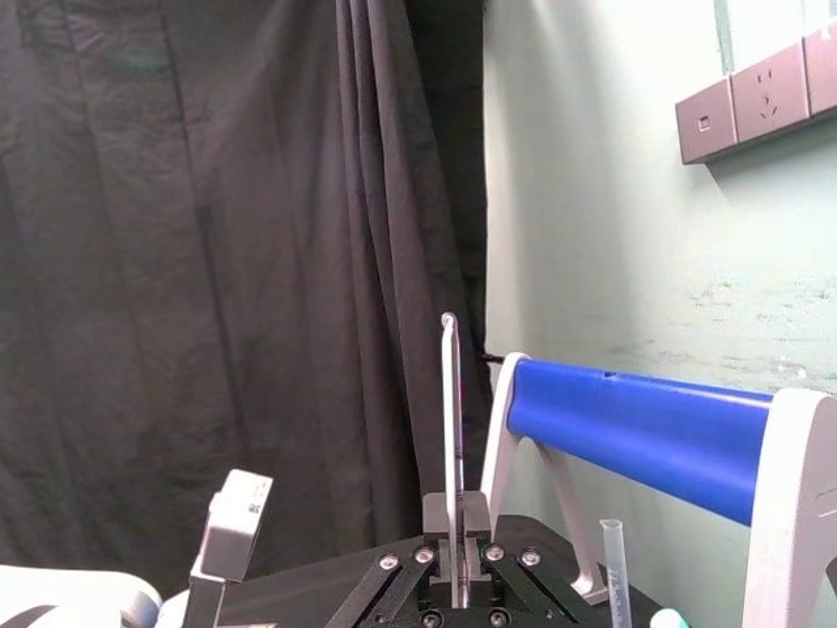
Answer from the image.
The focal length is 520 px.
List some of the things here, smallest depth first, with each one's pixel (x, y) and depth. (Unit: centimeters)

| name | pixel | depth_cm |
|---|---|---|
| blue and white rack | [764, 463] | 25.5 |
| clear plastic tube | [617, 581] | 44.1 |
| wall power socket | [769, 96] | 58.4 |
| black curtain | [238, 233] | 113.3 |
| black curtain | [447, 34] | 116.2 |

